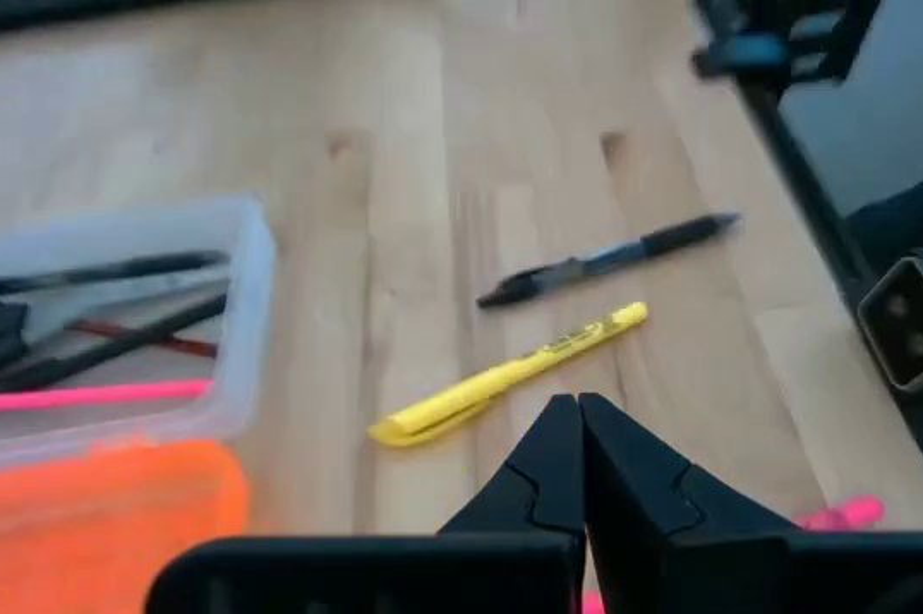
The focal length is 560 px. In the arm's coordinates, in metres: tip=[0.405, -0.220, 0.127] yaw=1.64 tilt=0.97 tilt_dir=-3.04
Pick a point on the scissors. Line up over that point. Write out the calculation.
Scissors: at (54, 299)
Spot straight below the gripper: (564, 559)
Gap right in the image ≈ -0.267 m
Gap up in the image ≈ 0.131 m
Image right, in the arm's axes = (cos(yaw), sin(yaw)) = (cos(1.64), sin(1.64)) = (-0.069, 0.998)
Image up, in the arm's axes = (-sin(yaw), cos(yaw)) = (-0.998, -0.069)
Move = gap right * image right + gap up * image up = -0.267 * (-0.069, 0.998) + 0.131 * (-0.998, -0.069) = (-0.112, -0.276) m
Goal = tip + move = (0.405, -0.220) + (-0.112, -0.276) = (0.293, -0.496) m
Distance to move = sqrt((-0.112)^2 + (-0.276)^2) = 0.298 m
Already lined up (within 0.02 m)? 0.298 >= 0.02, so no
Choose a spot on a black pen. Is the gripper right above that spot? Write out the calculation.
Black pen: at (534, 282)
Spot straight below the gripper: (564, 559)
Gap right in the image ≈ -0.010 m
Gap up in the image ≈ 0.131 m
Image right, in the arm's axes = (cos(yaw), sin(yaw)) = (cos(1.64), sin(1.64)) = (-0.069, 0.998)
Image up, in the arm's axes = (-sin(yaw), cos(yaw)) = (-0.998, -0.069)
Move = gap right * image right + gap up * image up = -0.010 * (-0.069, 0.998) + 0.131 * (-0.998, -0.069) = (-0.130, -0.019) m
Goal = tip + move = (0.405, -0.220) + (-0.130, -0.019) = (0.275, -0.239) m
Distance to move = sqrt((-0.130)^2 + (-0.019)^2) = 0.131 m
Lined up (within 0.02 m)? 0.131 >= 0.02, so no
